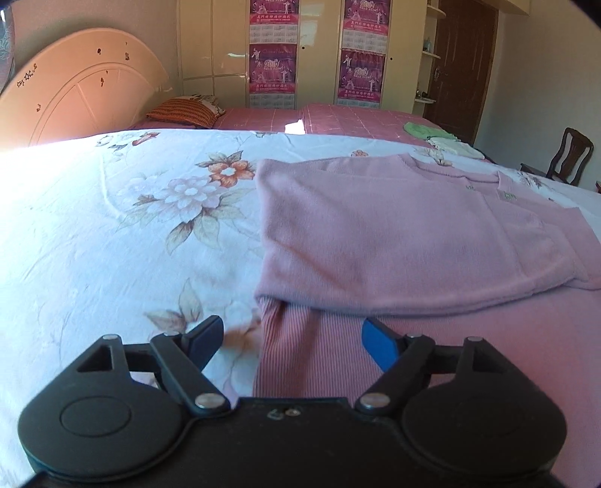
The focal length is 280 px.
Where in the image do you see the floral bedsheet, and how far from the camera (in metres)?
[113, 225], 0.221 metres

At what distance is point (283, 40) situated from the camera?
1747mm

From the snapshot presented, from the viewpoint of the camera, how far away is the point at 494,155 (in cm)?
254.0

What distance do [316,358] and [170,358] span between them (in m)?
0.08

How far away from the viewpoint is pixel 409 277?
186mm

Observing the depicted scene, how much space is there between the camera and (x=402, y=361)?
8.0 cm

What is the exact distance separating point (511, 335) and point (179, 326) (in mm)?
223

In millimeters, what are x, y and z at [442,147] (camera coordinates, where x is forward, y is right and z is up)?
(1158, 726, 531)

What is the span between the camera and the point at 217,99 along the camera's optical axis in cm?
201.1

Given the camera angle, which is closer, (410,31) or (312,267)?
(312,267)

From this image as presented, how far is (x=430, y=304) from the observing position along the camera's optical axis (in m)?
0.17

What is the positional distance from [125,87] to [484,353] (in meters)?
1.67

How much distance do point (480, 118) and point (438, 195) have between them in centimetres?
348.0

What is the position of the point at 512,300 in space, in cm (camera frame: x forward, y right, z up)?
(17.3, 17.6, -3.6)

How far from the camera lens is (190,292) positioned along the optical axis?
174 mm

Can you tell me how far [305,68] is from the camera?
6.304 feet

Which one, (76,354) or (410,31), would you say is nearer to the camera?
(76,354)
